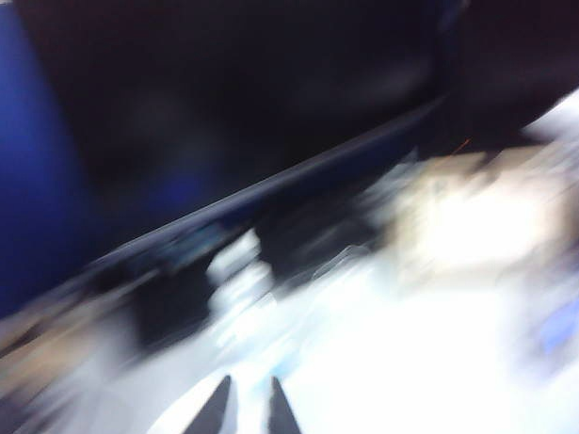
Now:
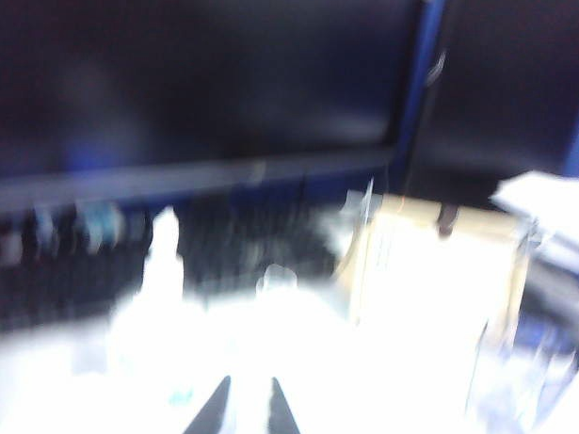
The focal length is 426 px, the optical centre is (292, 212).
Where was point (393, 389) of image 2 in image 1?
[446, 336]
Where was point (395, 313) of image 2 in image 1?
[441, 270]
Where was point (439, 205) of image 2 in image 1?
[483, 154]
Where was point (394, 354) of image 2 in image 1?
[447, 306]
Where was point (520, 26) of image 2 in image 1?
out of view
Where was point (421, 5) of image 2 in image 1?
out of view
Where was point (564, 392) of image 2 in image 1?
out of view
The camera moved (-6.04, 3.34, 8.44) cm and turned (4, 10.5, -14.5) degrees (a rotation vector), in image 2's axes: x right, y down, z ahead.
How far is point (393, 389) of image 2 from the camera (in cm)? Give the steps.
Same point in image 1: (446, 336)
Lens distortion: small
With the camera's turn undone = (446, 336) rotated by (-4, -10.5, 14.5) degrees = (327, 388)
Shift in x = 327 - 393 = -66 px
Pixels from centre = 327 - 292 = 35 px
Depth = (focal length * move right - pixels from centre * move ahead) / shift = (426 * (-6.04) - 35 * 8.44) / (-66) = (-2573.04 - 295.4) / (-66) = -2868.44 / (-66) = 43.5 cm
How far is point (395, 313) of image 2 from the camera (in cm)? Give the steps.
Same point in image 1: (441, 270)
Lens distortion: small
With the camera's turn undone = (441, 270) rotated by (-4, -10.5, 14.5) degrees = (338, 322)
Shift in x = 338 - 395 = -57 px
Pixels from centre = 338 - 292 = 46 px
Depth = (focal length * move right - pixels from centre * move ahead) / shift = (426 * (-6.04) - 46 * 8.44) / (-57) = (-2573.04 - 388.24) / (-57) = -2961.28 / (-57) = 52.0 cm
